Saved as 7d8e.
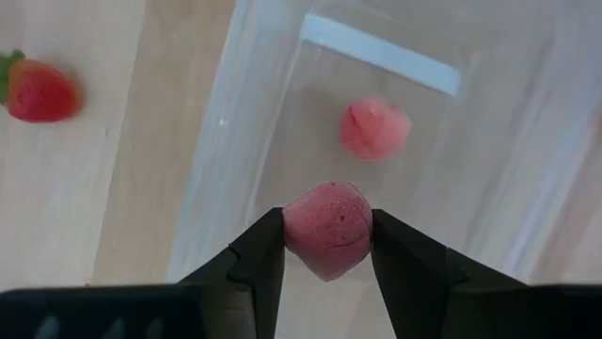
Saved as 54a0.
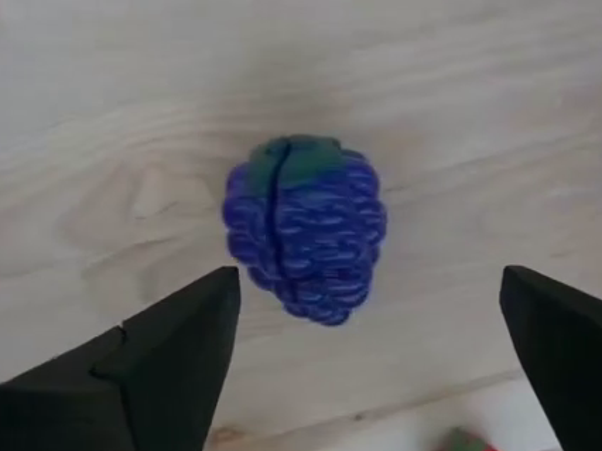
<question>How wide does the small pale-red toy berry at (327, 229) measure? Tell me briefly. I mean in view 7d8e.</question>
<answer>Width-wise, the small pale-red toy berry at (327, 229) comes in at 28 millimeters.</answer>
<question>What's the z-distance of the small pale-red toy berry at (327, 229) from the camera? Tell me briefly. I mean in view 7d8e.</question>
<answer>The z-distance from the camera to the small pale-red toy berry at (327, 229) is 91 millimeters.</answer>
